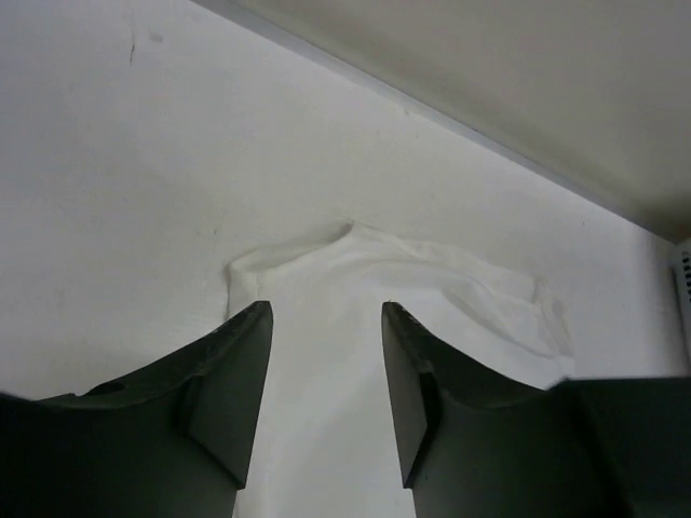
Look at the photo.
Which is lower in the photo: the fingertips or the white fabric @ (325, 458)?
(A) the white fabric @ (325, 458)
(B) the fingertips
(A)
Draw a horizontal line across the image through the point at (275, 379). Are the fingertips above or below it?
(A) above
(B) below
(A)
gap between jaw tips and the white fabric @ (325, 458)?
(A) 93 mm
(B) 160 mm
(B)
